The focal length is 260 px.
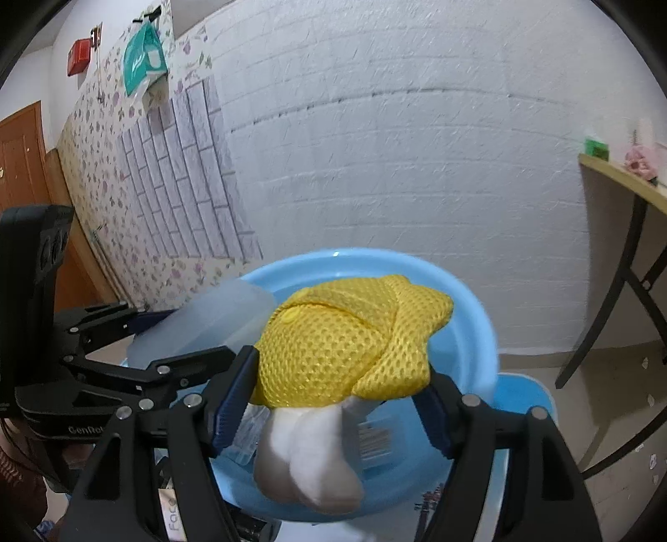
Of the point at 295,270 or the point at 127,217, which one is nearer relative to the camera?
the point at 295,270

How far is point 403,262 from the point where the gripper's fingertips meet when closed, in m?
0.15

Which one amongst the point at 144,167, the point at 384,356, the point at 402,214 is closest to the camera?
the point at 384,356

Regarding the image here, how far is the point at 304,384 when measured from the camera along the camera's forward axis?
3.49 inches

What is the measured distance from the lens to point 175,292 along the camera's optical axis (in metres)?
1.10

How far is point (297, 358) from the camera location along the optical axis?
92mm

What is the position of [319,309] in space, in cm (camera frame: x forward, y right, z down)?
(10.2, -0.5, 1.1)

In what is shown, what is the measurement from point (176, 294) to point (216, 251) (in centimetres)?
48.3

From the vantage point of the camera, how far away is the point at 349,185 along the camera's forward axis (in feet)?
1.87

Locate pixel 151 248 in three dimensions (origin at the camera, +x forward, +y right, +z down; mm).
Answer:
(962, -823, -152)

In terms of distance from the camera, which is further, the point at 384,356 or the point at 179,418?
the point at 384,356

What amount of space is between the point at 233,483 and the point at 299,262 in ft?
0.75

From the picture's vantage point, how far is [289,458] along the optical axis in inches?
3.04

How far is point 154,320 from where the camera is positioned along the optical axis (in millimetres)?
158

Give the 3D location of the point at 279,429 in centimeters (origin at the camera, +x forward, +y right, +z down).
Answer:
(8.6, -2.0, 5.7)

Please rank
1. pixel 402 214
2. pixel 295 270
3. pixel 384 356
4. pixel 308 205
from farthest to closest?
pixel 308 205 > pixel 402 214 > pixel 295 270 > pixel 384 356

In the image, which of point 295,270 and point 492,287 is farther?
point 492,287

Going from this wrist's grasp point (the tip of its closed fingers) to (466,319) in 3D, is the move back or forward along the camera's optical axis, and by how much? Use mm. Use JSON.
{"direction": "forward", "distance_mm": 40}

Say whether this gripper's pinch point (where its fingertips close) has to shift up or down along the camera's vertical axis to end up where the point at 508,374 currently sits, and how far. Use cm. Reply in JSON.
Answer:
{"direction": "down", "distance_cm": 6.0}

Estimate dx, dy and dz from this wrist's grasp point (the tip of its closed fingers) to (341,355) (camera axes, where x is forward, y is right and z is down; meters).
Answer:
(-0.042, 0.003, -0.010)

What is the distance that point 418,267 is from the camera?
0.23 m

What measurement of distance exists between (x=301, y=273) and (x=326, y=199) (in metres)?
0.38

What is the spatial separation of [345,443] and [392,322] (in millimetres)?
51

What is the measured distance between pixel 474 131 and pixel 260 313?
0.54 metres

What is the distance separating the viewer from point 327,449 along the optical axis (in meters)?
0.08

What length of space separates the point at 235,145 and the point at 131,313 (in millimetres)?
590

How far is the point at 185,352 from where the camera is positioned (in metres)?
0.14
